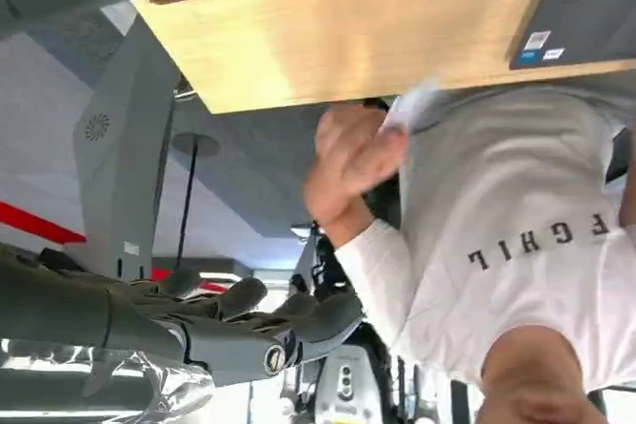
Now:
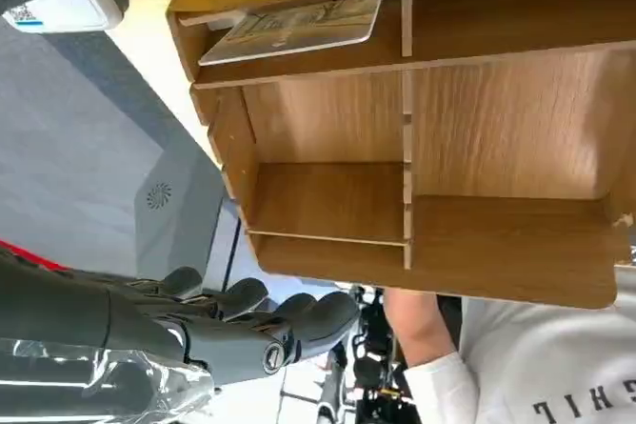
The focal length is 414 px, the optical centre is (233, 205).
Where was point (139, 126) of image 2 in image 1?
[74, 74]
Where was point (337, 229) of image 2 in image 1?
out of view
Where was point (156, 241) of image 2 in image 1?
[99, 173]
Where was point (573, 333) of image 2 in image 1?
[504, 184]
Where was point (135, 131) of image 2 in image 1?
[71, 81]
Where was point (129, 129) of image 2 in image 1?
[63, 78]
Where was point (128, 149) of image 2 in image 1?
[65, 103]
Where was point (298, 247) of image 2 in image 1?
out of view
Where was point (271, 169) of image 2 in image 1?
out of view
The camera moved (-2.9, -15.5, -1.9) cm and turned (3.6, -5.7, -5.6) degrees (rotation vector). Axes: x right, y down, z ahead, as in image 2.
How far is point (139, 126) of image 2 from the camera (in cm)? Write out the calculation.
Match in image 1: (74, 74)
Lens distortion: small
Without the rotation = (74, 74) rotated by (-3.6, 5.7, 5.6) degrees = (133, 93)
Shift in y = 93 - 126 = -33 px
Pixels from centre = 93 - 205 = -112 px
Depth = (focal length · move down - pixels from centre · move ahead) / shift = (414 · (-15.5) - (-112) · (-1.9)) / (-33) = (-6417 - 212.8) / (-33) = -6629.8 / (-33) = 200.9 cm
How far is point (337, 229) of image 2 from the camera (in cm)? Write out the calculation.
Match in image 1: out of view, so can't triangulate
Estimated depth ≈ 23.8 cm
